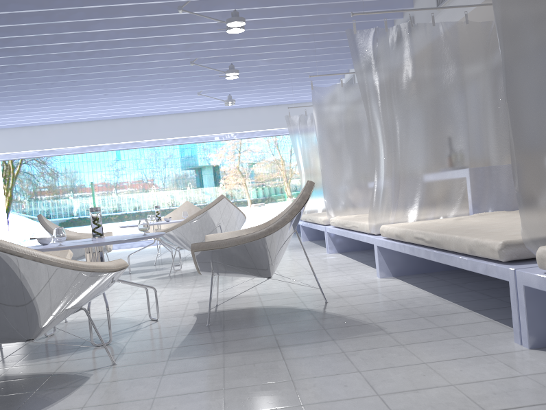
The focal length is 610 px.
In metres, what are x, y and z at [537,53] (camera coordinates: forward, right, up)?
(2.35, 1.02, 0.58)

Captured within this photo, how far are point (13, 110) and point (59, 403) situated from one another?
28.7 ft

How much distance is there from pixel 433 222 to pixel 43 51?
4723 mm

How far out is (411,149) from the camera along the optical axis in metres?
4.58

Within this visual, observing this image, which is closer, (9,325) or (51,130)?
(9,325)

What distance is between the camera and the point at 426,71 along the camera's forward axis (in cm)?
458

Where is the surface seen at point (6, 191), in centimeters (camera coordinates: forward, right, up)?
(1305, -567, 27)

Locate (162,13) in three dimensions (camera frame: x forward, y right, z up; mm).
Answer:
(5647, -1011, 1758)

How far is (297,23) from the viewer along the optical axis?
645 cm

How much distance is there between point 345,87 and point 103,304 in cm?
363

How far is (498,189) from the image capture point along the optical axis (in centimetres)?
466

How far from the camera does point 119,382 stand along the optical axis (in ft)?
7.93

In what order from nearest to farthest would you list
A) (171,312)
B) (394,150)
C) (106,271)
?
(106,271)
(171,312)
(394,150)

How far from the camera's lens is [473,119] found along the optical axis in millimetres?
4600

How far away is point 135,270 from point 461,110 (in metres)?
4.22

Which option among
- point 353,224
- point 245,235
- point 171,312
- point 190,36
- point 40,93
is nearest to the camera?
point 245,235

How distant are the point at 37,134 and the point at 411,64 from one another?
8717mm

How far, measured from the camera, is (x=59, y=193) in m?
13.1

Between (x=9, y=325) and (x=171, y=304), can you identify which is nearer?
(x=9, y=325)

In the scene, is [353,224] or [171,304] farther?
[353,224]

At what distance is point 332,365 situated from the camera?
2.36m

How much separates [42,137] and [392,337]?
33.1 feet

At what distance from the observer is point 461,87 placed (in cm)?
456
